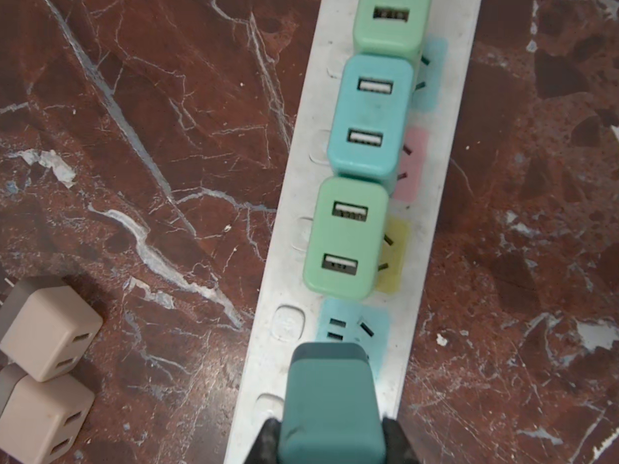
Work out how far the beige charger at (49, 325) is from the camera's viewpoint. Reply in plain English. Looking through the camera, the beige charger at (49, 325) is about 19.8 centimeters away.
Work out how far the marble floor at (585, 200) is from the camera's viewpoint. Reply in plain English. Looking through the camera, the marble floor at (585, 200) is about 17.2 centimeters away.
Work out how far the teal USB charger at (327, 390) is from the camera's viewpoint. Reply in plain English. Looking through the camera, the teal USB charger at (327, 390) is about 9.2 centimeters away.
Work out how far the spot at (577, 185) is from the camera's viewpoint. Reply in plain English. Looking through the camera, the spot at (577, 185) is about 17.3 centimeters away.
